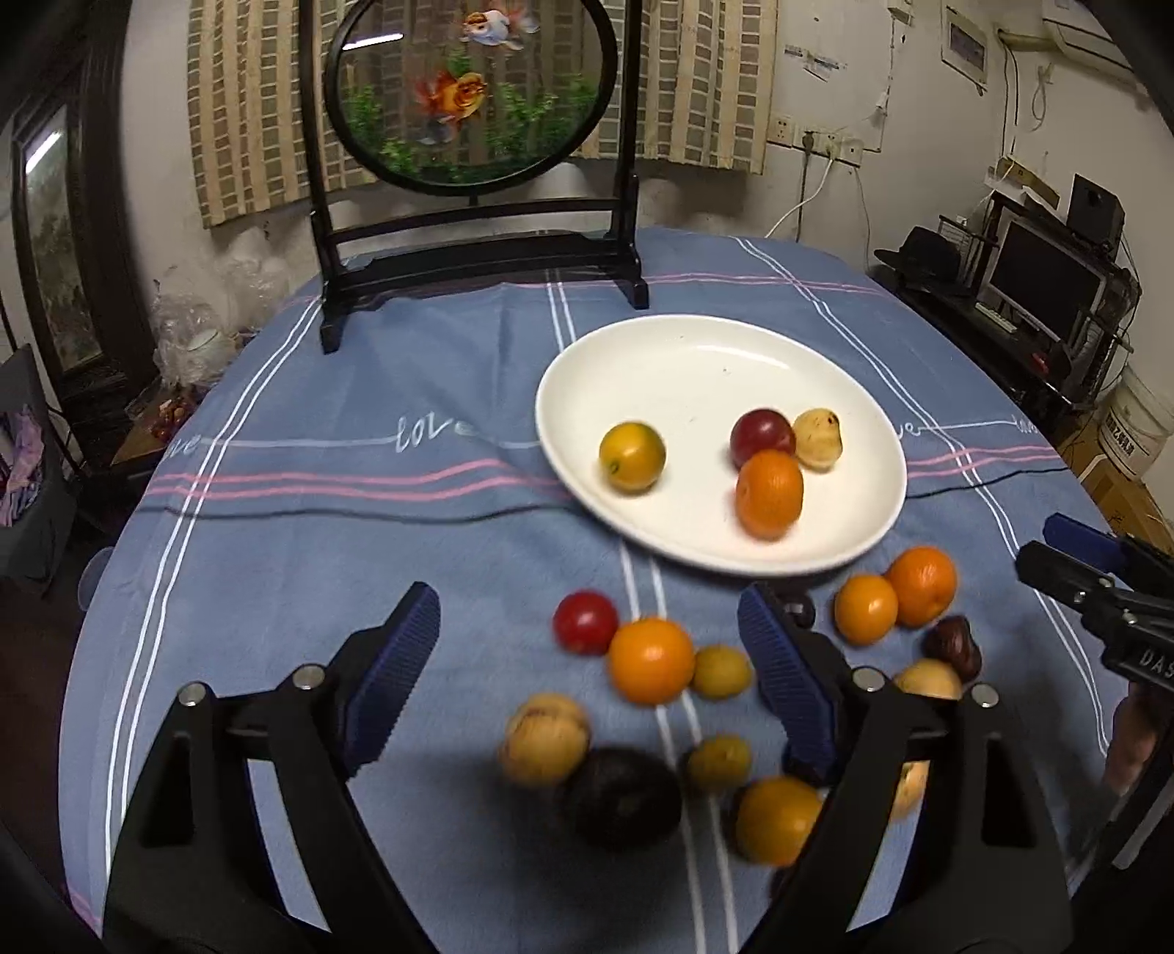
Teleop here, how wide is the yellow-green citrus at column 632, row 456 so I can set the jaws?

3.7 cm

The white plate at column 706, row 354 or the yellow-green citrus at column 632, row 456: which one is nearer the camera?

the yellow-green citrus

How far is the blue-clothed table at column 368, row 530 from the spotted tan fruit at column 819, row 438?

28.5 cm

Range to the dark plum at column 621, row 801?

13.1 cm

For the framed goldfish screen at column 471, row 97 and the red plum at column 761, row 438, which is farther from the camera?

the framed goldfish screen

